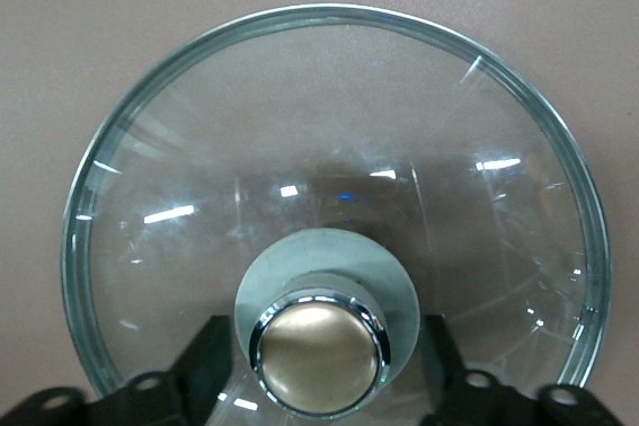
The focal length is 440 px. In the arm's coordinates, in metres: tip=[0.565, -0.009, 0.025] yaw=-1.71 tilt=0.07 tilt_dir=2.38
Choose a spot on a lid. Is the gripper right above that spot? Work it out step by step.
Lid: at (328, 118)
Going straight down, the gripper lands at: (326, 333)
Offset right in the picture ≈ -0.001 m
Offset up in the picture ≈ 0.079 m
Picture right, in the arm's axes = (cos(yaw), sin(yaw)) = (cos(-1.71), sin(-1.71)) = (-0.139, -0.990)
Picture up, in the arm's axes = (-sin(yaw), cos(yaw)) = (0.990, -0.139)
Move = offset right × picture right + offset up × picture up = -0.001 × (-0.139, -0.990) + 0.079 × (0.990, -0.139) = (0.078, -0.010) m
Target = tip + move = (0.565, -0.009) + (0.078, -0.010) = (0.643, -0.019) m
Distance to move = √(0.078² + (-0.010)²) = 0.079 m
Lined up (within 0.02 m)? 0.079 ≥ 0.02, so no
